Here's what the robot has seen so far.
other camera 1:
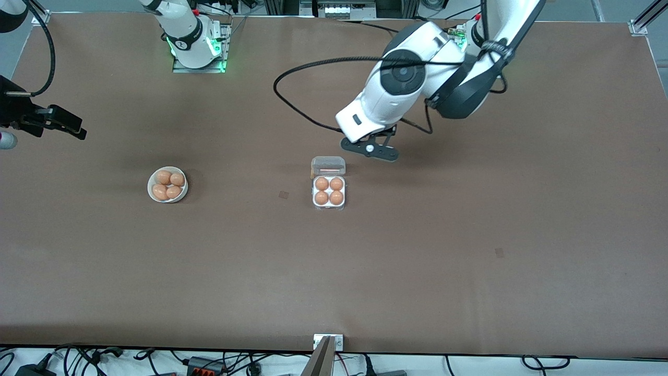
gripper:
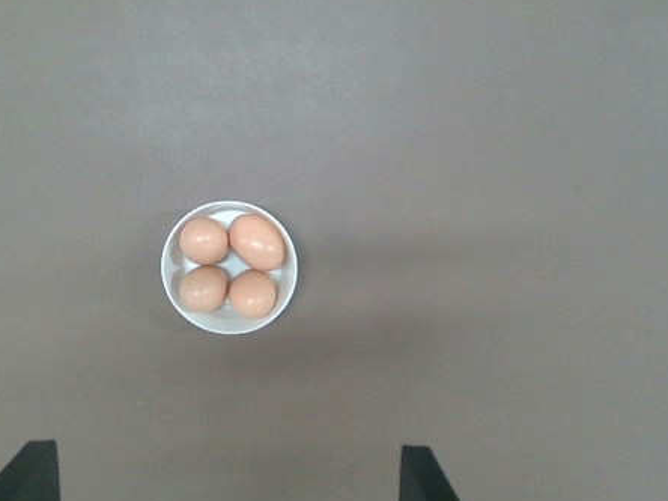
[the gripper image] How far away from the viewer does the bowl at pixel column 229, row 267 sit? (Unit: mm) The bowl at pixel column 229, row 267 sits about 542 mm away.
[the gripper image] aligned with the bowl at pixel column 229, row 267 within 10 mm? No.
